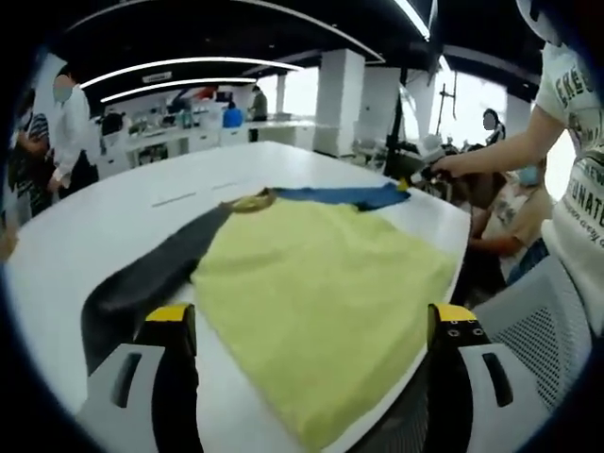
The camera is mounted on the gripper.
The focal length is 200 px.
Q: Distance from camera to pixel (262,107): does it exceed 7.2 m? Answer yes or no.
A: No
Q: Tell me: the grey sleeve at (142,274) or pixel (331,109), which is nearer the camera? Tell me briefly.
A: The grey sleeve at (142,274).
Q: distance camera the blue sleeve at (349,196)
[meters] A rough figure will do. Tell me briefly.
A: About 0.49 m.
